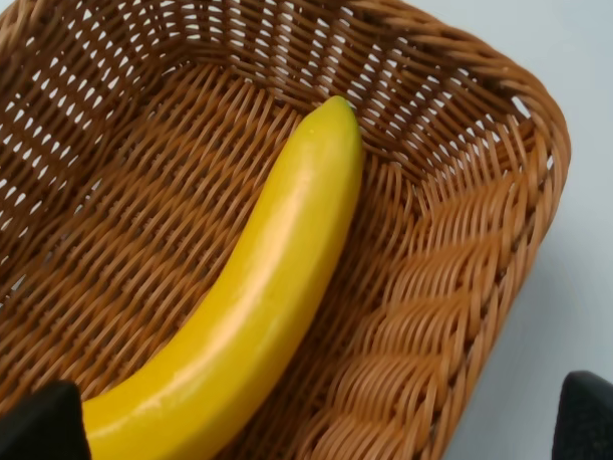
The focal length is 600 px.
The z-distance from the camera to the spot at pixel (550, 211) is 8 in.
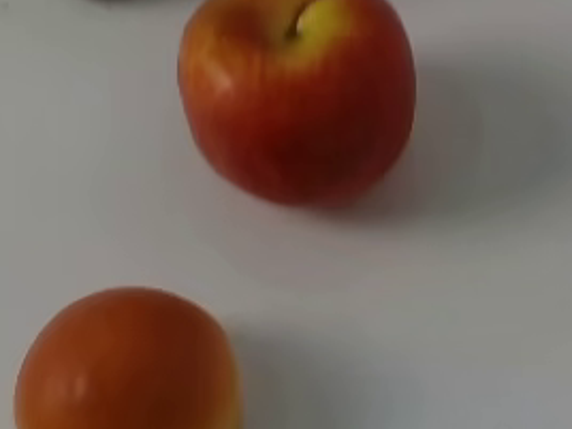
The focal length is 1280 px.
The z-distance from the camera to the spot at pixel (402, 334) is 16 in.
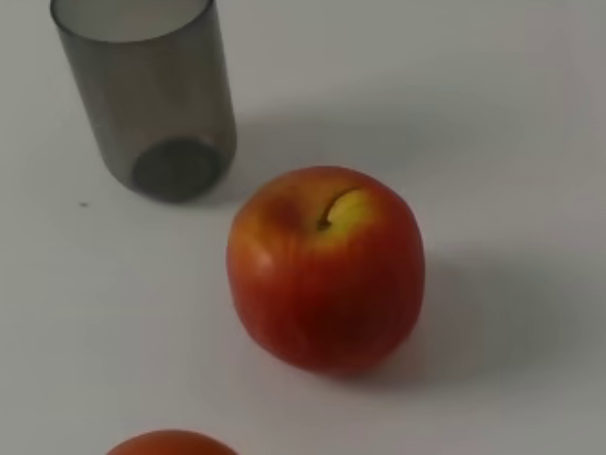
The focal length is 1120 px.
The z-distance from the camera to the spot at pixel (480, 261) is 19 in.
